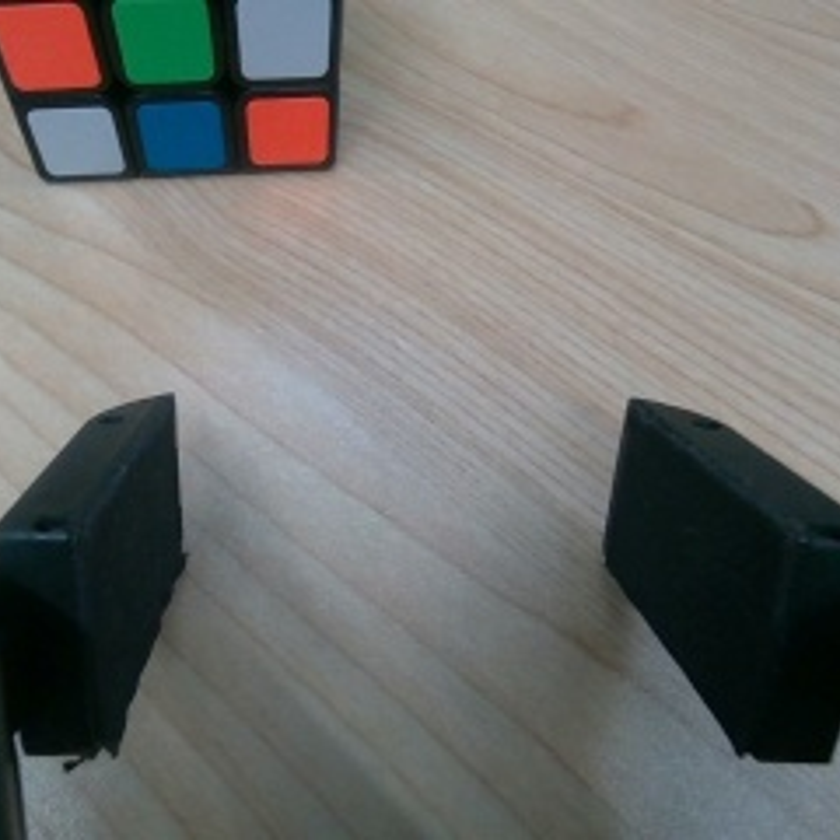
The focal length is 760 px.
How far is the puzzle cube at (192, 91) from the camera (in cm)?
12.5
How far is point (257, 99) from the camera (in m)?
0.129
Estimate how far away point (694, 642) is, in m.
0.076
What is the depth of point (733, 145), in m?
0.152
